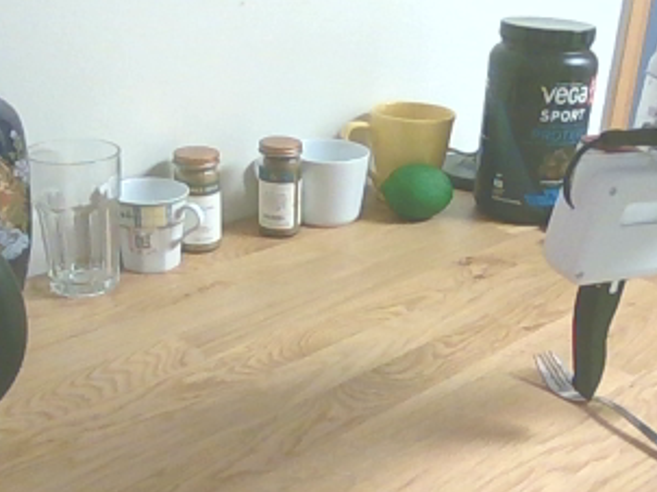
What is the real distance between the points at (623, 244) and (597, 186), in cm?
5.1
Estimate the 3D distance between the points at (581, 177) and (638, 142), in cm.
4.3
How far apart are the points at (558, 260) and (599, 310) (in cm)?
5.7
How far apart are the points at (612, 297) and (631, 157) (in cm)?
9.5
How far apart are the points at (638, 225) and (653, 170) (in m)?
0.036
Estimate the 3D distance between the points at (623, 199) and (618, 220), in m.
0.015
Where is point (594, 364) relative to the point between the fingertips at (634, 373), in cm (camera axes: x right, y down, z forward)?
-4.1, -1.0, -3.8
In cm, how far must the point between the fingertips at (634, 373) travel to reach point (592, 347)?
6.3
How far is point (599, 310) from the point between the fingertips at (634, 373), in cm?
8.8
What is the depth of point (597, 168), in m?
0.517
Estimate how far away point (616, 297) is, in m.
0.570
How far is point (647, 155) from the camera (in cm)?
53.5
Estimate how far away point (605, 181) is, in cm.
51.2
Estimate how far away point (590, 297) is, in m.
0.576
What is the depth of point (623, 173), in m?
0.515
